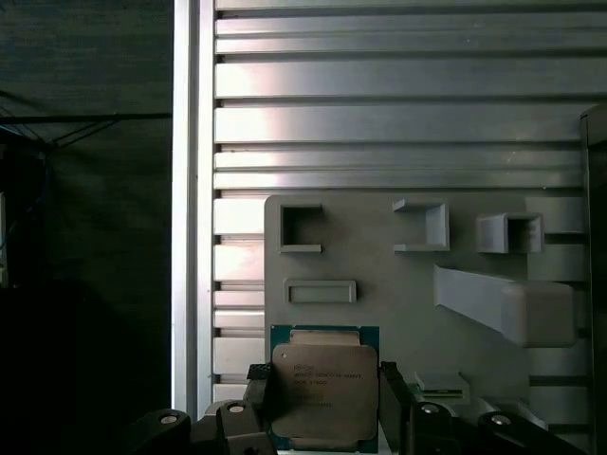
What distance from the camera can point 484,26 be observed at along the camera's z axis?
32.3 centimetres

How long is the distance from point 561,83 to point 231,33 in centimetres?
28.9

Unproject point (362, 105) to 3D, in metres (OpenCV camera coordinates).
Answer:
(0.053, -0.109, 0.325)

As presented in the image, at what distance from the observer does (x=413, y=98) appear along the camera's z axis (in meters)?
0.324

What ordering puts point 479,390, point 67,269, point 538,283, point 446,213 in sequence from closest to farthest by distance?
1. point 538,283
2. point 446,213
3. point 479,390
4. point 67,269

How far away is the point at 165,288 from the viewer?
1182 mm

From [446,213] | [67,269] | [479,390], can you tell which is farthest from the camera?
[67,269]

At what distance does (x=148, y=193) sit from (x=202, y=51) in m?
0.956

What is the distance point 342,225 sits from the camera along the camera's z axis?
12.42 inches

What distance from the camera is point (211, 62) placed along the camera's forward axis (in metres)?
0.329

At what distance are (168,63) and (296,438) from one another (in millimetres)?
1311

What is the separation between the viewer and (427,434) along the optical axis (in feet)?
0.320

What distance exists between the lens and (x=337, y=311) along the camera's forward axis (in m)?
0.312

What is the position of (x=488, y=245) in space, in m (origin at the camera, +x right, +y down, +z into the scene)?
(0.147, 0.011, 0.293)

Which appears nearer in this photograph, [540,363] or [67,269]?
[540,363]

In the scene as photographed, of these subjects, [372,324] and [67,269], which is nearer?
[372,324]

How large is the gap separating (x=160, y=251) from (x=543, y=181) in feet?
3.582

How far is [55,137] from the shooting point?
3.689 feet

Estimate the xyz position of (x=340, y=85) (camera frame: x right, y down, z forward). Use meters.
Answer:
(0.033, -0.126, 0.325)

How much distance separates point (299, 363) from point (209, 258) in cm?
19.3

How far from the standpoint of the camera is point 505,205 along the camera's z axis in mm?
313

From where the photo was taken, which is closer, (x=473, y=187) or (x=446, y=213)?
(x=446, y=213)

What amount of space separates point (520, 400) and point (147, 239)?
111.5 cm
